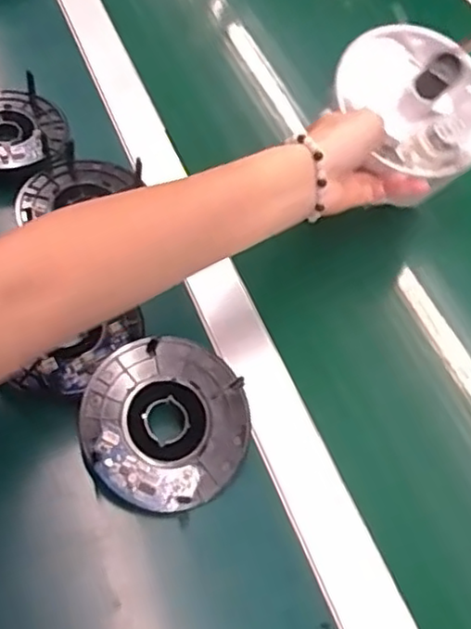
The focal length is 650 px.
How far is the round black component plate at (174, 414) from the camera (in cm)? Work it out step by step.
Opposite edges: (164, 335), (164, 514)
True size ~ 10.9 cm
Size in the image = 514 - 335 = 179 px
Distance = focal length * true size / size in the image = 650 * 10.9 / 179 = 39.6 cm
